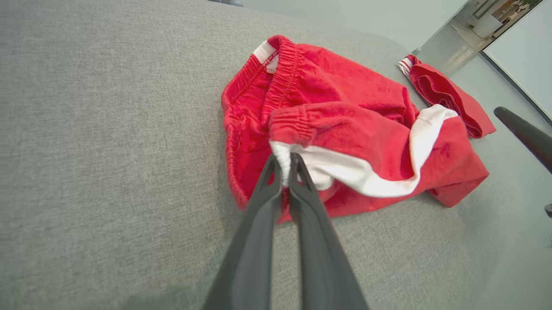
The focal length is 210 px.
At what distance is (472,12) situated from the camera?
352.3cm

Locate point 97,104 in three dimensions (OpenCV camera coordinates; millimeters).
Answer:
(-123, -30, 141)

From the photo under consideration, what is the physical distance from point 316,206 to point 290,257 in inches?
3.42

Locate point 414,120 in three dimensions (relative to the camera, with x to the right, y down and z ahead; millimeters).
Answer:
(129, -26, 193)

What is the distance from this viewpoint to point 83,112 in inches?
5.30

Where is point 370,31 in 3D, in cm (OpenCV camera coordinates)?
(38.7, -47.9, 84.4)

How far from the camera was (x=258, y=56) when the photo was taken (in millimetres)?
180

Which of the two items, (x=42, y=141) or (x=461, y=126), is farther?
(x=461, y=126)

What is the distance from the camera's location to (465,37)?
361.6 cm

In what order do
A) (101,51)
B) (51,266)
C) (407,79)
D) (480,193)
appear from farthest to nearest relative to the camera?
(407,79) → (480,193) → (101,51) → (51,266)

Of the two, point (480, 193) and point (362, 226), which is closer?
point (362, 226)

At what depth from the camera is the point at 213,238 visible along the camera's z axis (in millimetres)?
128

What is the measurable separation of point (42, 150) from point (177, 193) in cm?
8.1

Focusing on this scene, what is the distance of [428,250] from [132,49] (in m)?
0.331

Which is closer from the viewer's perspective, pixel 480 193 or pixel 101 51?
pixel 101 51

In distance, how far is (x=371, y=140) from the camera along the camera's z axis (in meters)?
0.117

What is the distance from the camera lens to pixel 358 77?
0.651ft

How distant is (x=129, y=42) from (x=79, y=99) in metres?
0.074

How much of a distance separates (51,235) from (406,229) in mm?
260

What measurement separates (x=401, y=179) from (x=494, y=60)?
16.329 ft

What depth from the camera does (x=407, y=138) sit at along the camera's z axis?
16.0 centimetres

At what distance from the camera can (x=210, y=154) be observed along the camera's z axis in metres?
0.153

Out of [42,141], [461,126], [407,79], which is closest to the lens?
[42,141]
